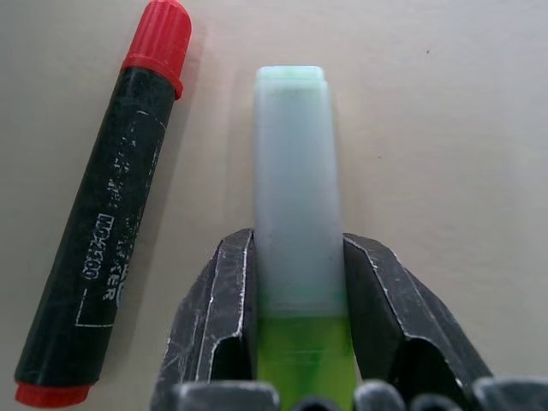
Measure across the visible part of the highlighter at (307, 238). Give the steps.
Physical size: about 2.3 cm
Endpoints: (254, 239), (342, 238)
Size in the image = sqrt((342 - 254)^2 + (239 - 238)^2) = 88 px
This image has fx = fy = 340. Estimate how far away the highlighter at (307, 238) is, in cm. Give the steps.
Depth = focal length * physical size / size in the image = 340 * 2.3 / 88 = 8.9 cm
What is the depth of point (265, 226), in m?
0.09
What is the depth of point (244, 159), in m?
0.11
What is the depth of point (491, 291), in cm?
10.2
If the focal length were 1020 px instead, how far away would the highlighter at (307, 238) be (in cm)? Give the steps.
Depth = focal length * physical size / size in the image = 1020 * 2.3 / 88 = 26.7 cm
